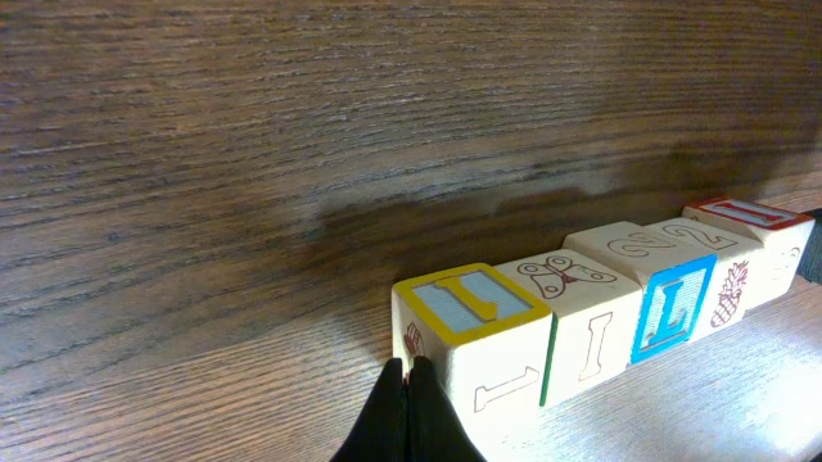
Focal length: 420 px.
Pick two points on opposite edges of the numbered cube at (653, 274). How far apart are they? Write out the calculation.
Real size ≈ 4.1 cm
Edge pixels: (623, 223), (689, 335)
Size in pixels = √((689 − 623)² + (335 − 223)²) = 130 px
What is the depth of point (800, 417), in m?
0.332
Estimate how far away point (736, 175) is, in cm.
16.9
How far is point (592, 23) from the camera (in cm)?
11.1
